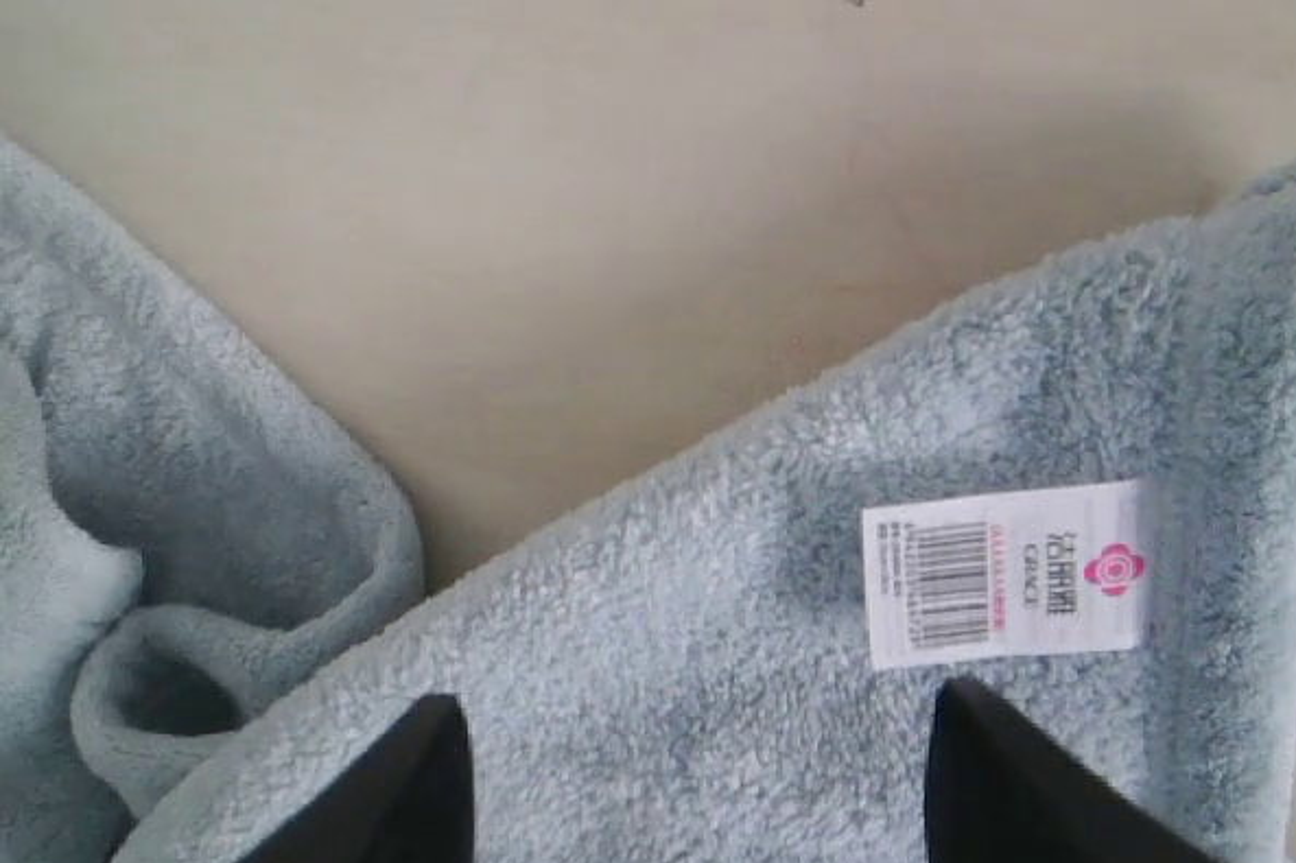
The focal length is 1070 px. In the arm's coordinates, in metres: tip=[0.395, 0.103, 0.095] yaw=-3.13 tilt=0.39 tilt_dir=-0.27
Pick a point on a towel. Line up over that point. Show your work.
Towel: pixel (202, 540)
Spot straight below the gripper: (886, 533)
Error right in the image ≈ -0.160 m
Error up in the image ≈ -0.019 m
Image right, in the arm's axes = (cos(yaw), sin(yaw)) = (cos(-3.13), sin(-3.13)) = (-1.000, -0.012)
Image up, in the arm's axes = (-sin(yaw), cos(yaw)) = (0.012, -1.000)
Move = error right × image right + error up × image up = -0.160 × (-1.000, -0.012) + (-0.019) × (0.012, -1.000) = (0.160, 0.021) m
New position = tip + move = (0.395, 0.103) + (0.160, 0.021) = (0.555, 0.124) m
Distance to move = √(0.160² + 0.021²) = 0.161 m
Lined up before the move (within 0.02 m)? 0.161 ≥ 0.02, so no
